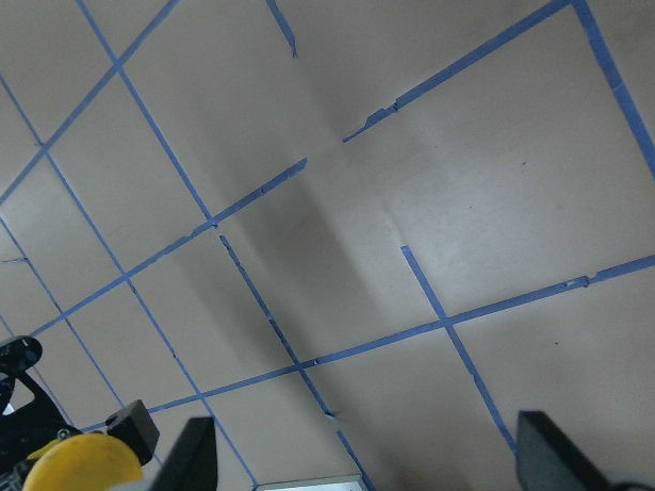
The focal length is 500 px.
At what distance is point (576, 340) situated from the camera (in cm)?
51.0

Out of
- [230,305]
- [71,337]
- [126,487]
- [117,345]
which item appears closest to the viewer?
[126,487]

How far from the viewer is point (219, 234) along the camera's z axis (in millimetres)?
689

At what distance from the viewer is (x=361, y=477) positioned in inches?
29.02

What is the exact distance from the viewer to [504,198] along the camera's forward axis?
19.33 inches

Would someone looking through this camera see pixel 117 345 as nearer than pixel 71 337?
Yes

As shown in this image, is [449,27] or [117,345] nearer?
[449,27]

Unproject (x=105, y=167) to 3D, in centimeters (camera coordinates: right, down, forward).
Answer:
(-33.4, -11.7, 74.6)

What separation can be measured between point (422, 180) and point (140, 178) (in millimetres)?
424

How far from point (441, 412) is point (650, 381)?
0.235m

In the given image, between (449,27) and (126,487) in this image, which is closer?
(126,487)

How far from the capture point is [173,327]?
0.818m

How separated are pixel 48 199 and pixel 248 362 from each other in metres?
0.448

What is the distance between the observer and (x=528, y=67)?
1.439 ft

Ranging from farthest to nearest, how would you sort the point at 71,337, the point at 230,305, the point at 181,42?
the point at 71,337 → the point at 230,305 → the point at 181,42

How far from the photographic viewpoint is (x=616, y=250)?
46.1 centimetres

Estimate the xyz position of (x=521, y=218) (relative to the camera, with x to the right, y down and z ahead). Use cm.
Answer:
(19.2, -2.6, 49.1)

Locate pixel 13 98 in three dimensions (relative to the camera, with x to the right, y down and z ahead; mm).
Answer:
(-503, -235, 789)

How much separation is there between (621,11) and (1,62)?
0.839 m

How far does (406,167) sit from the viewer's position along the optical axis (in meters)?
0.526

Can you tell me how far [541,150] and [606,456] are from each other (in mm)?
349

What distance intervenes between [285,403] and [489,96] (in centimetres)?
52.5

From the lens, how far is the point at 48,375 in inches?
42.86
